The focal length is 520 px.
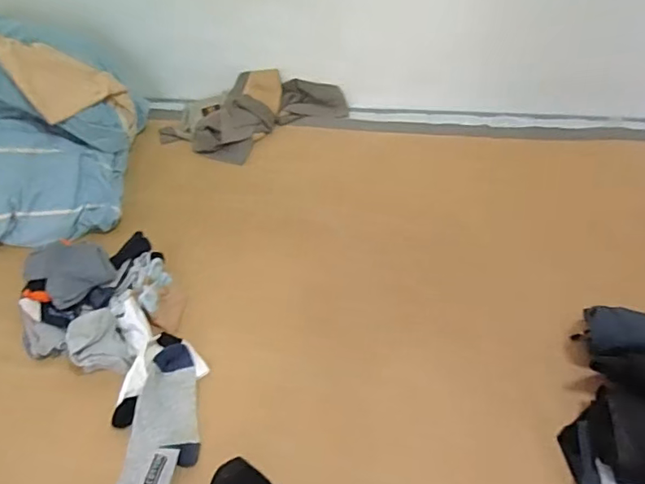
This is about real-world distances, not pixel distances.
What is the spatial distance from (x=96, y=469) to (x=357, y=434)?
35.8cm

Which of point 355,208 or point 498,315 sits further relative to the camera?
point 355,208

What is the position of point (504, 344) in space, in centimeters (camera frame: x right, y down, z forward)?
(26.8, 15.3, 78.2)

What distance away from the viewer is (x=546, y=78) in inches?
49.90

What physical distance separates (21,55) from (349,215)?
65.9 cm

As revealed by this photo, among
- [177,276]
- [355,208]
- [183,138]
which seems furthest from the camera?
[183,138]

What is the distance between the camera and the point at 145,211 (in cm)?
102.4

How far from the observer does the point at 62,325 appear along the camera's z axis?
80.1cm

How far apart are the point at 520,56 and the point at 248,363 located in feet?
3.183

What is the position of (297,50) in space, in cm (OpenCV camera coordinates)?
(-6.5, -47.3, 130.7)

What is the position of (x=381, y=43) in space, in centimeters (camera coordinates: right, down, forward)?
(14.2, -48.2, 129.5)

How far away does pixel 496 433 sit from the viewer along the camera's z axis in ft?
2.263

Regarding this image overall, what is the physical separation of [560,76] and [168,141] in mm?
917

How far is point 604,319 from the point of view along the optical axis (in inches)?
28.52

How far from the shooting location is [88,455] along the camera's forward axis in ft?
2.257

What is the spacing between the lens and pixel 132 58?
4.272ft

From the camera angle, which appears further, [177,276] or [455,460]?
[177,276]

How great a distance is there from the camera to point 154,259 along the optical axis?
2.921ft

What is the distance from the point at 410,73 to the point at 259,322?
2.615ft

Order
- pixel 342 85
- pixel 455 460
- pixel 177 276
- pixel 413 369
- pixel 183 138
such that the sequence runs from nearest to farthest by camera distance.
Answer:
pixel 455 460
pixel 413 369
pixel 177 276
pixel 183 138
pixel 342 85

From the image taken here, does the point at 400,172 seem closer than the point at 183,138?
Yes

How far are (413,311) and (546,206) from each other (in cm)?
38.6

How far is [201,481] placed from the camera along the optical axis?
65.4cm
